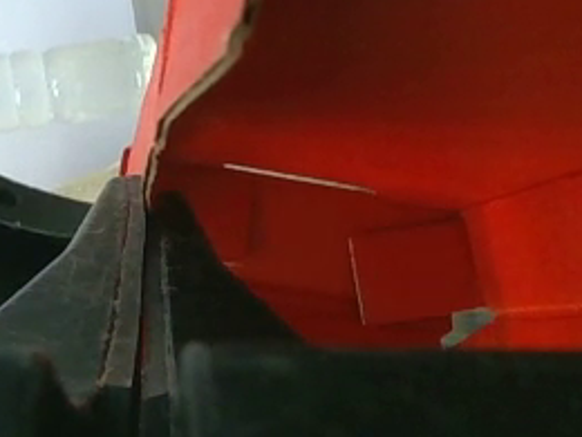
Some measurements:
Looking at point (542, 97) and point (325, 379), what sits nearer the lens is point (325, 379).
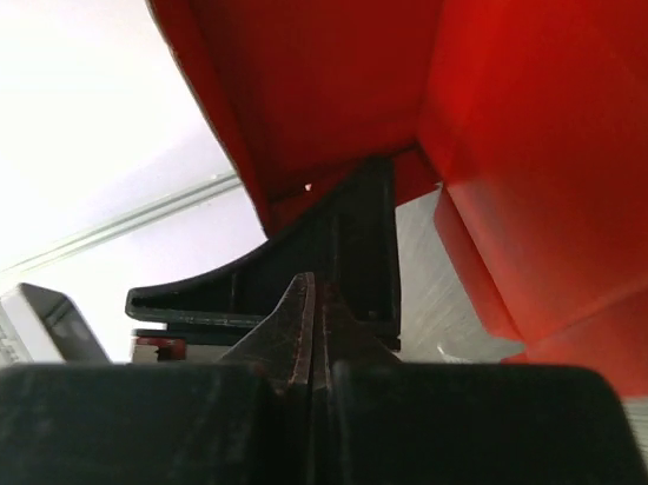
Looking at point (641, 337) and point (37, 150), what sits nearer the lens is point (641, 337).
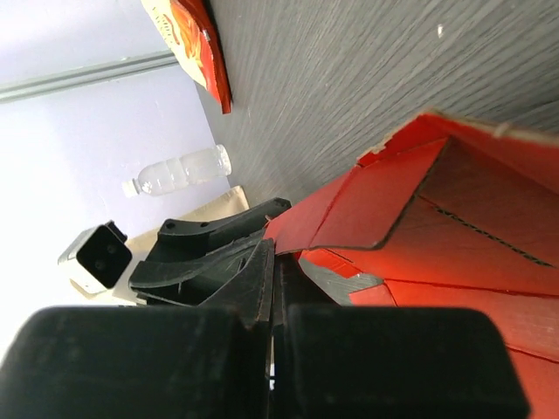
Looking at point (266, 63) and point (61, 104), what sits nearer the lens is point (266, 63).
